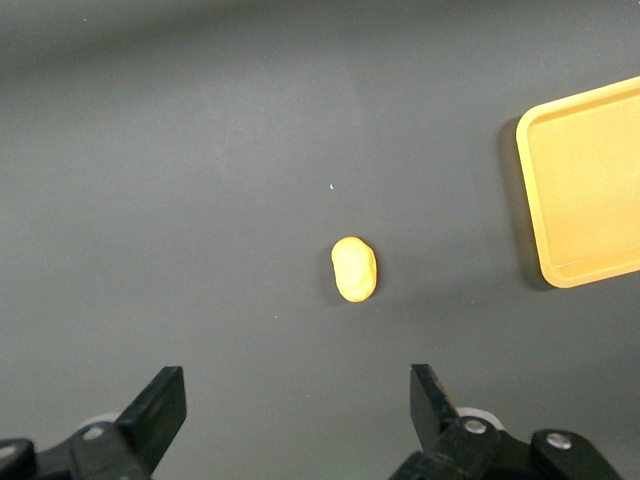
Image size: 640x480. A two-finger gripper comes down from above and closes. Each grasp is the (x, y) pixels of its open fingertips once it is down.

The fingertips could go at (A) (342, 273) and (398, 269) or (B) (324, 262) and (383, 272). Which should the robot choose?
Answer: B

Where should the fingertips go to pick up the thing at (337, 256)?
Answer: [[327, 269], [381, 266]]

